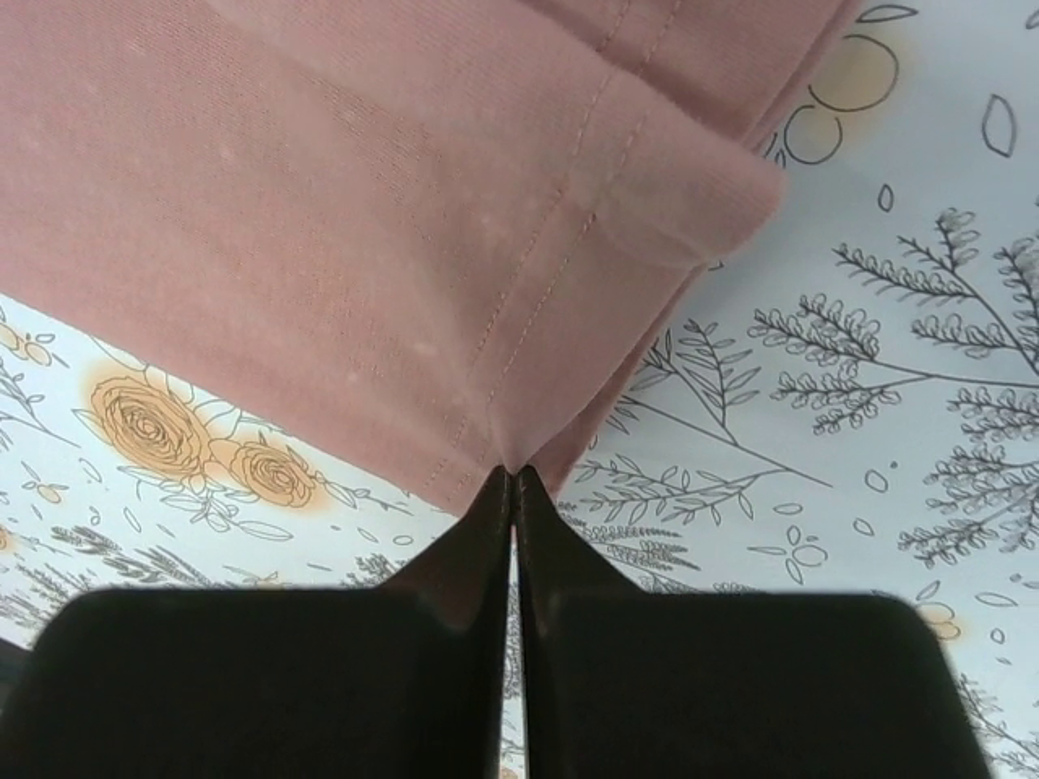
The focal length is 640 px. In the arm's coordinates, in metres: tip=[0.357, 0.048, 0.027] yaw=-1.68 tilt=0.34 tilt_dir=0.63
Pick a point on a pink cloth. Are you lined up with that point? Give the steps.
Pink cloth: pixel (406, 226)
Where the gripper would land: (529, 437)
Gap right in the image ≈ -0.022 m
Gap up in the image ≈ 0.056 m
Image right, in the arm's axes = (cos(yaw), sin(yaw)) = (cos(-1.68), sin(-1.68)) = (-0.109, -0.994)
Image up, in the arm's axes = (-sin(yaw), cos(yaw)) = (0.994, -0.109)
Move = gap right × image right + gap up × image up = -0.022 × (-0.109, -0.994) + 0.056 × (0.994, -0.109) = (0.058, 0.016) m
New position = tip + move = (0.357, 0.048) + (0.058, 0.016) = (0.415, 0.064) m
Length of the move = √(0.058² + 0.016²) = 0.060 m
Lined up (within 0.02 m)? 0.060 ≥ 0.02, so no
